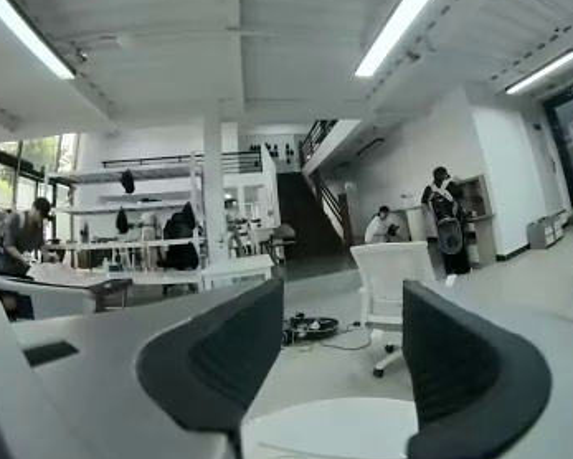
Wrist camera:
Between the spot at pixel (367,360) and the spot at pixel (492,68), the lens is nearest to the spot at pixel (367,360).
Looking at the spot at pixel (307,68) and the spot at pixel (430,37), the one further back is the spot at pixel (307,68).
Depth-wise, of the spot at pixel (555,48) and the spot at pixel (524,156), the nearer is the spot at pixel (555,48).
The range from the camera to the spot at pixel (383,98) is 3.0 metres.
